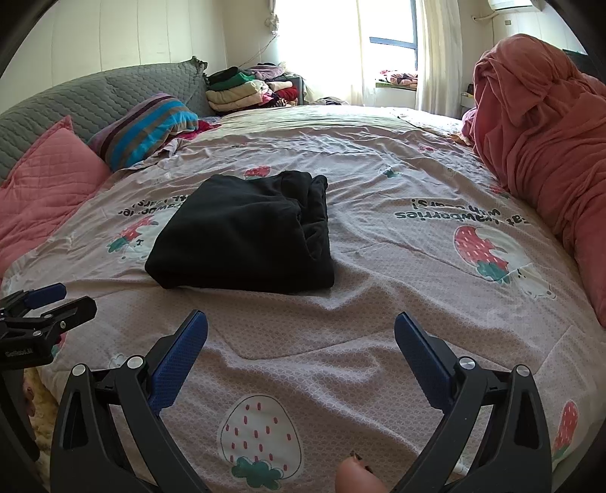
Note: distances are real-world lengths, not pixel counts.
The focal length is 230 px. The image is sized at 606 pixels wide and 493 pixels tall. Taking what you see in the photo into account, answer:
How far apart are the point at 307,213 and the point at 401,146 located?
0.442 meters

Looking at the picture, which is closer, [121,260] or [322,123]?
[121,260]

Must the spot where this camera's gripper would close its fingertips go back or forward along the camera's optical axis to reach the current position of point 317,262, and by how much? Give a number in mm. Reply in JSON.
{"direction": "forward", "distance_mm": 80}

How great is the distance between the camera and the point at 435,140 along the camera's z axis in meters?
0.616

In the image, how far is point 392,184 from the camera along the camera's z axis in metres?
0.399

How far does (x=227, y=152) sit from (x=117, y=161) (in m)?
0.504

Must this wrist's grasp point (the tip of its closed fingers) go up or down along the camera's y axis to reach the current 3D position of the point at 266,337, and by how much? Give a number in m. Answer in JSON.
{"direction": "down", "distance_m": 0.038}

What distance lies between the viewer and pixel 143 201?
434 mm

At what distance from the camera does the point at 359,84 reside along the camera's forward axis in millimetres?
2193

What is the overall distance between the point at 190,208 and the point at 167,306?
122 mm

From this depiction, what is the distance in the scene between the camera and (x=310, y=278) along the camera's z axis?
0.215 metres

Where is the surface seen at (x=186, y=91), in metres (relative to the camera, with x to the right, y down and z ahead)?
(-0.865, -1.189, 1.296)

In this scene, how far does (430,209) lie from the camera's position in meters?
0.328

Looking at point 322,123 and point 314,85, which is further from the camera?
point 314,85

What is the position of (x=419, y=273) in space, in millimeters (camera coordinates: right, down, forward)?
(128, 27, 228)

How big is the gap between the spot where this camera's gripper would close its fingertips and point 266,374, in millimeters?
59

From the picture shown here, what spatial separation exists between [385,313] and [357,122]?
97.2cm

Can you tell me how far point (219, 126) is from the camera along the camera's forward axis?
3.755ft

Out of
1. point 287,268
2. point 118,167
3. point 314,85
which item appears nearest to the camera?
point 287,268

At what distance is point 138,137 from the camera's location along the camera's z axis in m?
0.693

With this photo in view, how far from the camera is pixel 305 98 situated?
2359 mm

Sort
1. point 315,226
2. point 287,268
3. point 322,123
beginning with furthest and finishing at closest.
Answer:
point 322,123, point 315,226, point 287,268

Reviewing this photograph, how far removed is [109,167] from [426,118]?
1661mm

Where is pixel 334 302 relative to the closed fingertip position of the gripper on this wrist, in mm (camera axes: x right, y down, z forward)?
(28, 11, 73)

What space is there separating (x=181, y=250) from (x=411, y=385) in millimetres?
240

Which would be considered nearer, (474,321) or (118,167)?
(474,321)

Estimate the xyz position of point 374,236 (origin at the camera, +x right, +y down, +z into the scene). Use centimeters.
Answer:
(9.5, -1.6, 28.8)
